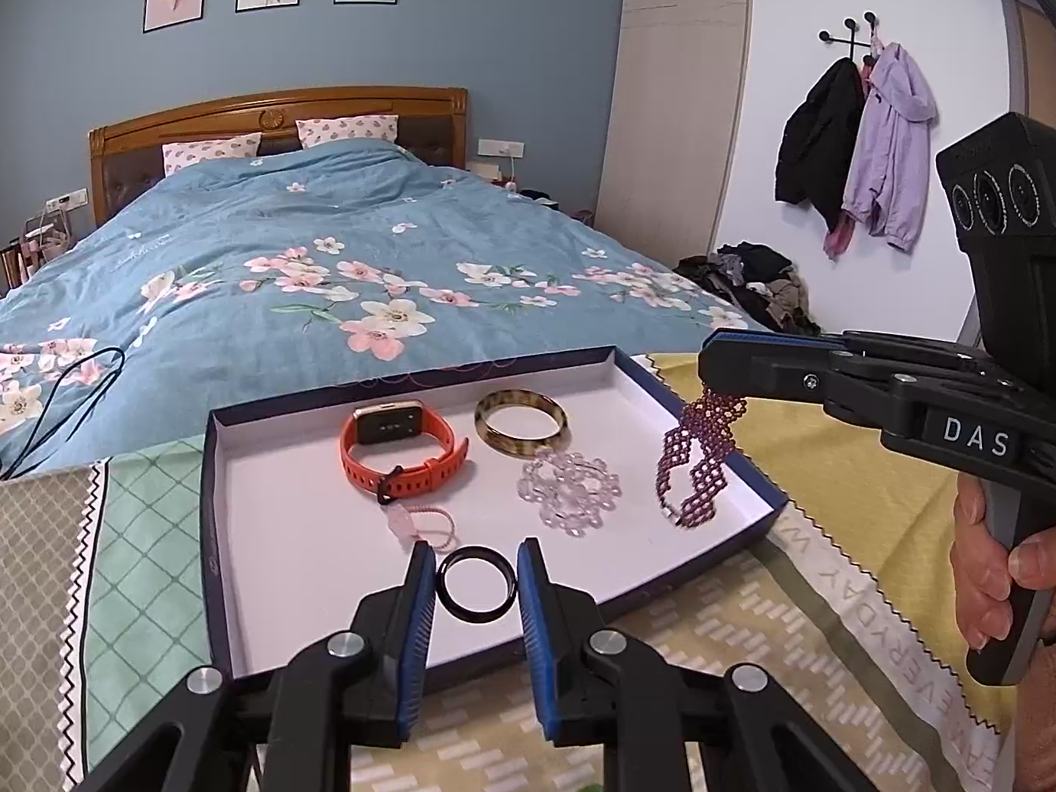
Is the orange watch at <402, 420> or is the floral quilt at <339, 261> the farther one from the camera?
The floral quilt
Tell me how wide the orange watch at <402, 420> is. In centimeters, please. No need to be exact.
About 7 centimeters
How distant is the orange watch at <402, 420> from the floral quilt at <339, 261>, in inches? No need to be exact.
About 23 inches
